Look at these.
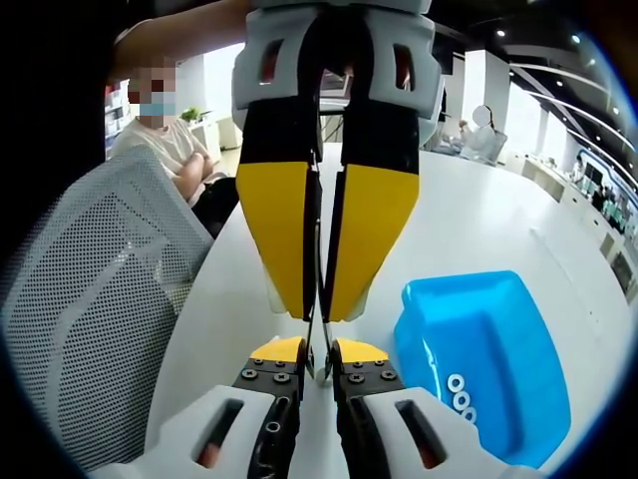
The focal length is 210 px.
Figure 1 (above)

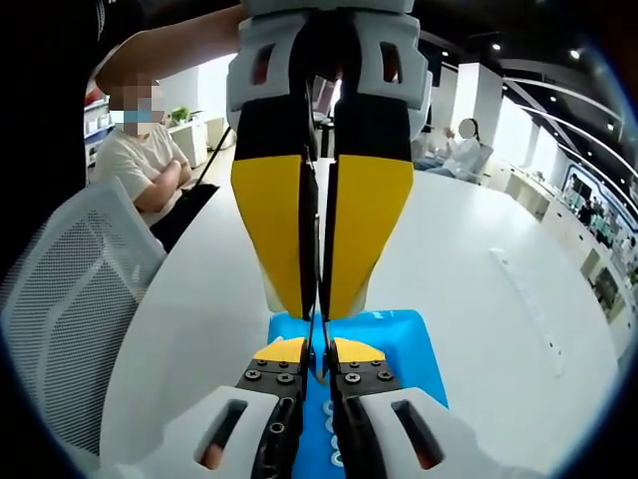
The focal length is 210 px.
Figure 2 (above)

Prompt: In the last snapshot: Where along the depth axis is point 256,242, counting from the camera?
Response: roughly 0.06 m

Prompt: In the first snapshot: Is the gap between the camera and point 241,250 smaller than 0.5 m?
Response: yep

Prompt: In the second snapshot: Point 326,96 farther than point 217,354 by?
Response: roughly 0.50 m

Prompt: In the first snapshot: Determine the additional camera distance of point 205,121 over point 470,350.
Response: roughly 2.66 m

